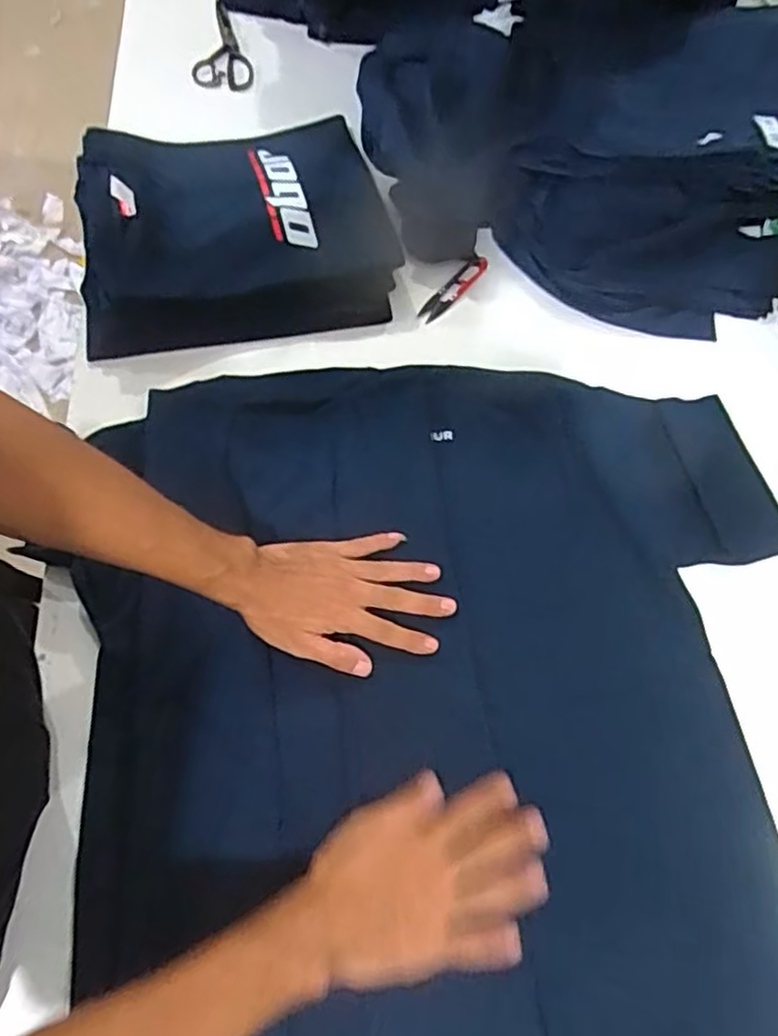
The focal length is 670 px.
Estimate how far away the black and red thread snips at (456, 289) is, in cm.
79.9
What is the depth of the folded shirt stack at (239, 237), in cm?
80.0
